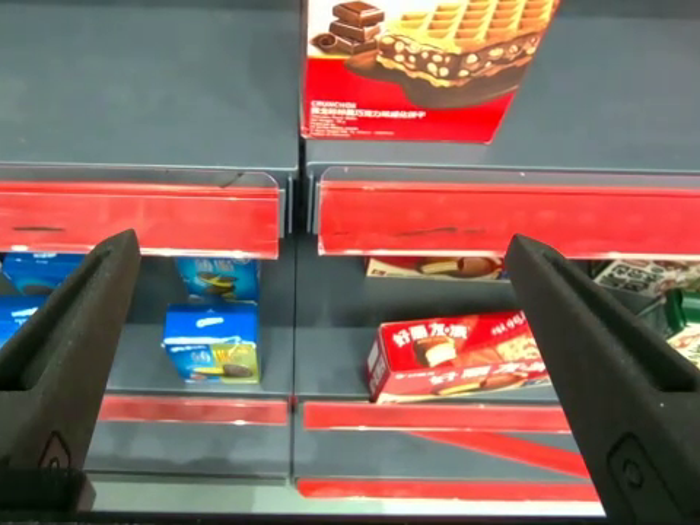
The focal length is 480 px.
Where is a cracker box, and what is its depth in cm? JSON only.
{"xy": [419, 63], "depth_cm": 20.0}
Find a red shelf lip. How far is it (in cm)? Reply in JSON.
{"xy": [193, 219], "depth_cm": 24.0}
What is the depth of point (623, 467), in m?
0.080
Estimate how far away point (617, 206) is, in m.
0.234
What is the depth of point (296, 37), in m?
0.288
